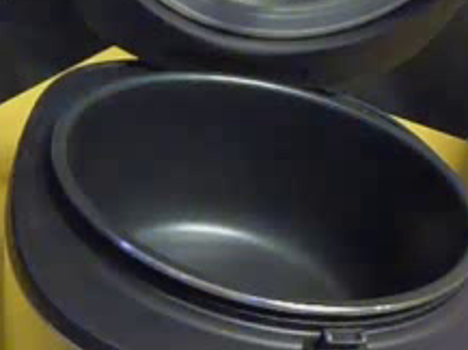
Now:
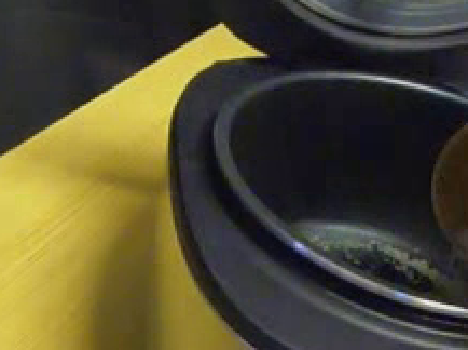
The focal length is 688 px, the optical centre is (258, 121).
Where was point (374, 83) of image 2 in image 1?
[233, 84]
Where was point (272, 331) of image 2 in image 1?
[85, 323]
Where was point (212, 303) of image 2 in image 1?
[28, 295]
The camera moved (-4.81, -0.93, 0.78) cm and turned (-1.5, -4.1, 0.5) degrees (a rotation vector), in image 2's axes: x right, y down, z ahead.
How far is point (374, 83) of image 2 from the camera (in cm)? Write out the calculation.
Same point in image 1: (233, 84)
Lens distortion: too large to triangulate
Depth by eye: about 38.0 cm
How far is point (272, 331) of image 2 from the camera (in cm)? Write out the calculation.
Same point in image 1: (85, 323)
Lens distortion: too large to triangulate
Depth by eye: about 20.5 cm
